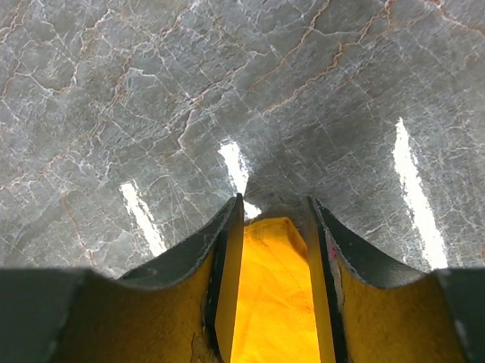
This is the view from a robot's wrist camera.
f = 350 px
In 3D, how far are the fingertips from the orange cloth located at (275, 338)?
0.075 m

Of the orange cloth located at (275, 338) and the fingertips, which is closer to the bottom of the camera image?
the orange cloth located at (275, 338)

